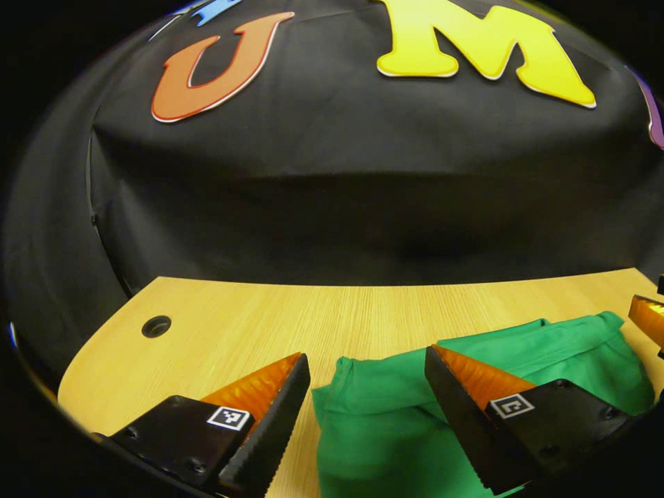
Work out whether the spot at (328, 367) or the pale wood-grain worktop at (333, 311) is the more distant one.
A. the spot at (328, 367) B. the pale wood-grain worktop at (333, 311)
B
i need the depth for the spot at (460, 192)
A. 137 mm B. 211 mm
B
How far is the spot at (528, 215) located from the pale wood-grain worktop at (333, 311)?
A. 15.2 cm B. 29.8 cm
B
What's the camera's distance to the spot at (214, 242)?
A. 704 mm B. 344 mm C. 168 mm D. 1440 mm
B
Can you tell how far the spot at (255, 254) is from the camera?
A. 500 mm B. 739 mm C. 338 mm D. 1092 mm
C
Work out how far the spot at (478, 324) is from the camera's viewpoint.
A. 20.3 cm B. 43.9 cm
A
